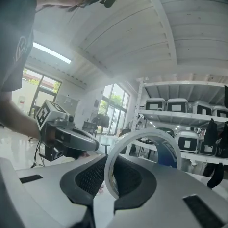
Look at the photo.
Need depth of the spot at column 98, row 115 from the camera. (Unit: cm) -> 438.4cm
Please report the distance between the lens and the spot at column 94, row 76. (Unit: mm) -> 2826mm
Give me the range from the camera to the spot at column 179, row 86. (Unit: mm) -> 797mm
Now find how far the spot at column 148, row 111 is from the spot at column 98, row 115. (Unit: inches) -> 146.7in
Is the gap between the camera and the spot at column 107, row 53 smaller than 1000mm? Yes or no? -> no
